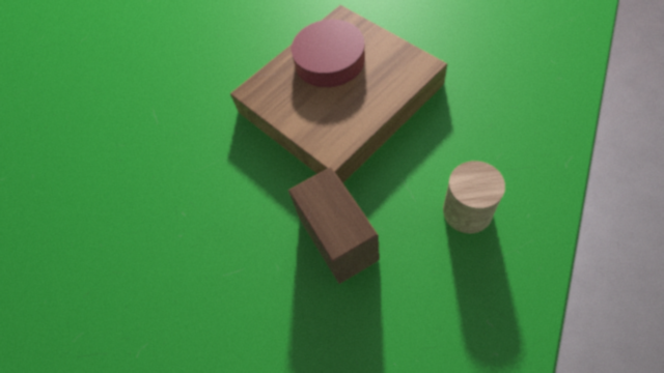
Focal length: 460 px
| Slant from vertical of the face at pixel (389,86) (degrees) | 90 deg |
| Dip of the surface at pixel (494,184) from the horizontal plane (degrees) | 0 deg |
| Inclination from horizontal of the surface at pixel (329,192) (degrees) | 0 deg |
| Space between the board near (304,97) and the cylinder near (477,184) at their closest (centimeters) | 5.6 centimetres |
